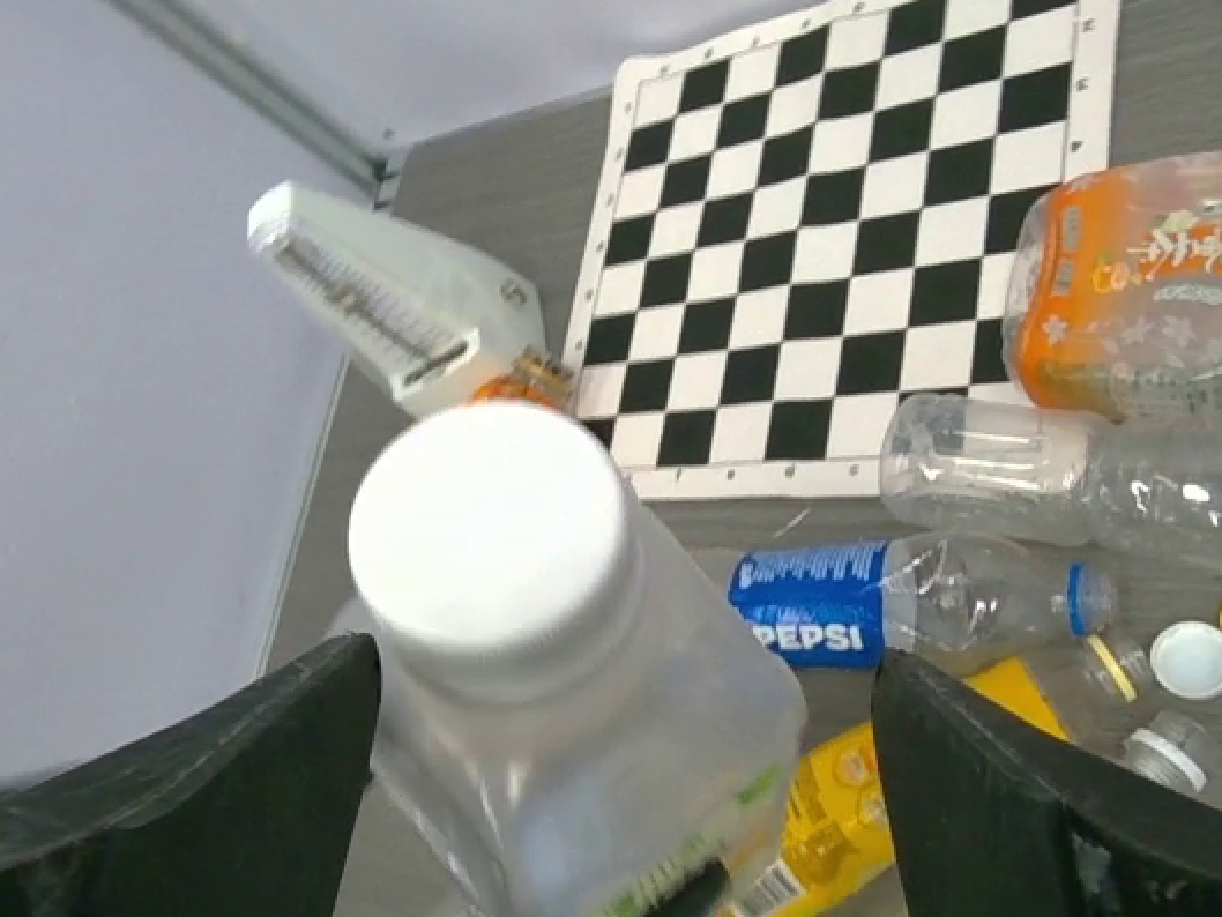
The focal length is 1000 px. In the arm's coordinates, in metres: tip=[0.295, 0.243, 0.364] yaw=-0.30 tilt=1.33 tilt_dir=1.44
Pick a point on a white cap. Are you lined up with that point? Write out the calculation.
White cap: at (493, 553)
Going straight down, the gripper lands at: (617, 669)
Offset right in the image ~ -0.003 m
Offset up in the image ~ 0.011 m
Image right, in the arm's axes = (cos(yaw), sin(yaw)) = (cos(-0.30), sin(-0.30)) = (0.955, -0.296)
Image up, in the arm's axes = (-sin(yaw), cos(yaw)) = (0.296, 0.955)
Move = offset right * image right + offset up * image up = -0.003 * (0.955, -0.296) + 0.011 * (0.296, 0.955) = (0.000, 0.011) m
New position = tip + move = (0.295, 0.243) + (0.000, 0.011) = (0.295, 0.254) m
Distance to move = sqrt(0.000**2 + 0.011**2) = 0.011 m
Lined up (within 0.02 m)? 0.011 < 0.02, so yes
